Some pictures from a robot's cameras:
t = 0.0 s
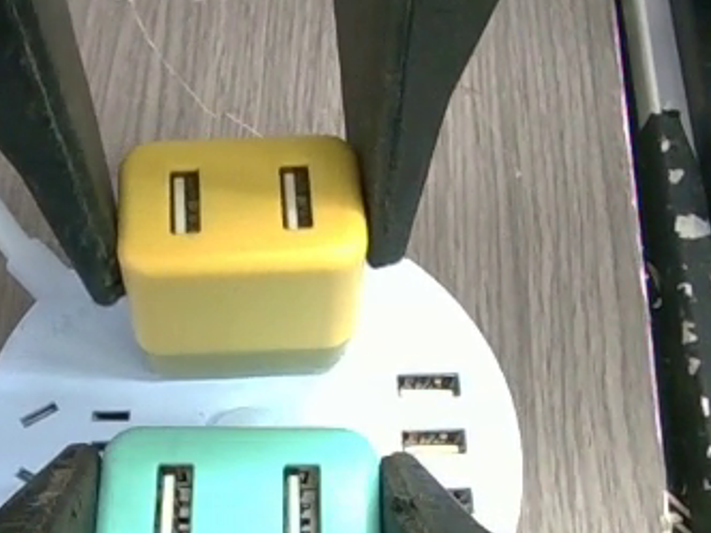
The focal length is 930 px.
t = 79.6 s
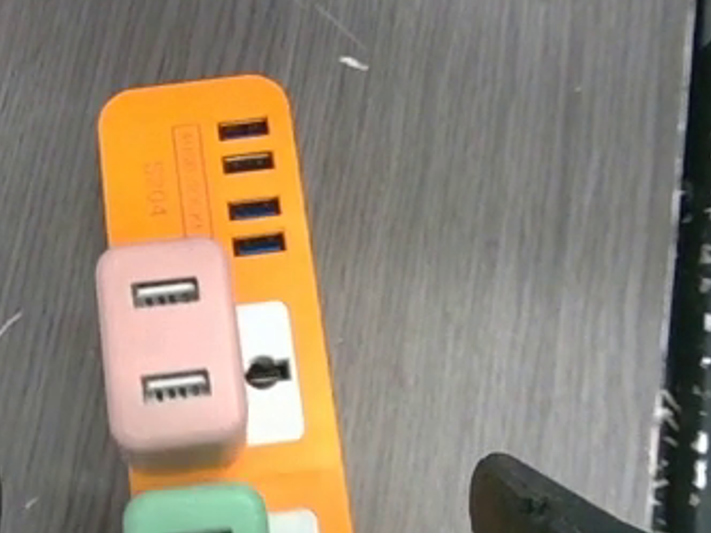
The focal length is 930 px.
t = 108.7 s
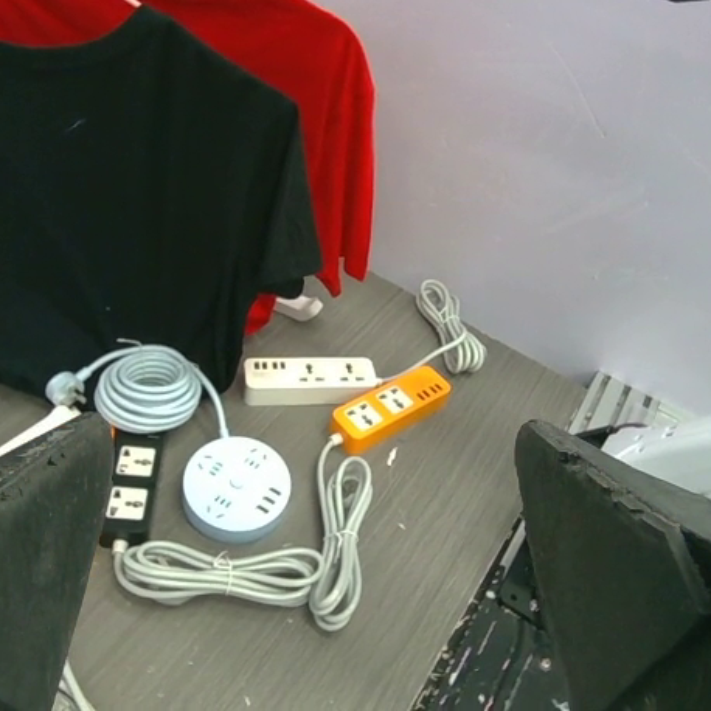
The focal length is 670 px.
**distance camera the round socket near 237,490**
669 millimeters

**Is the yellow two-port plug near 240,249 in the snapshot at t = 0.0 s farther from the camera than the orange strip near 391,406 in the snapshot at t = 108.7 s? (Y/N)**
N

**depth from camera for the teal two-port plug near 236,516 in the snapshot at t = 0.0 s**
128 millimeters

